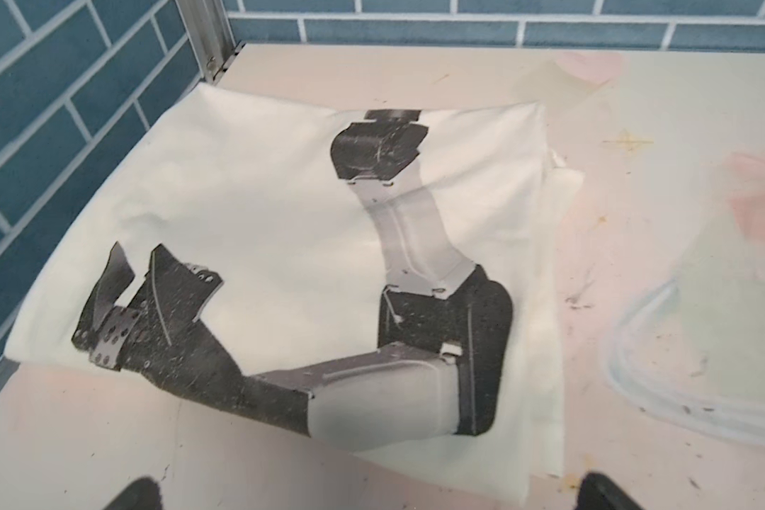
Measured against the claw, the cloth at x=228, y=188 lies left.
The gripper's remaining advance to be level with the cloth at x=228, y=188 is 24.2 cm.
